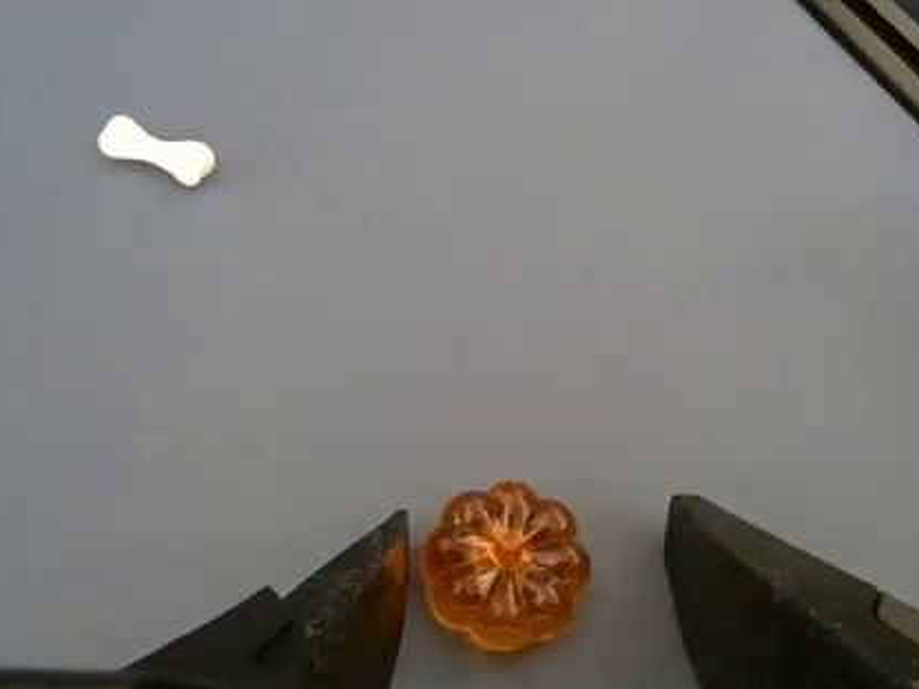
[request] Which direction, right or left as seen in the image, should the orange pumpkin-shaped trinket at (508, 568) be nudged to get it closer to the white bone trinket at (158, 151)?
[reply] Left.
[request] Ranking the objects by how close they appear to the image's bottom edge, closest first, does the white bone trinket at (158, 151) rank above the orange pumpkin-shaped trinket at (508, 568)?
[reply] No.
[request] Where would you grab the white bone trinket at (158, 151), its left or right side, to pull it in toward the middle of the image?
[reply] Right.
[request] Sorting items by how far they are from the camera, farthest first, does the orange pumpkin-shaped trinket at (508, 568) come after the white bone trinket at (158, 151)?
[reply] Yes.
